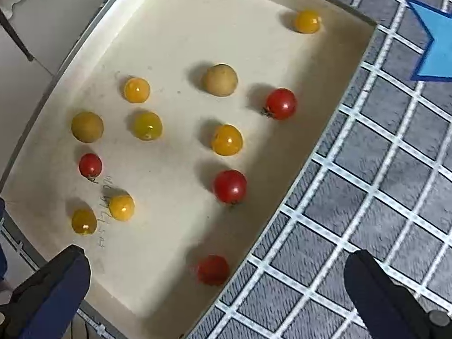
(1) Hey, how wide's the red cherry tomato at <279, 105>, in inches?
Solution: About 0.8 inches.
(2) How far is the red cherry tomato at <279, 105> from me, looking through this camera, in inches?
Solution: About 7.8 inches.
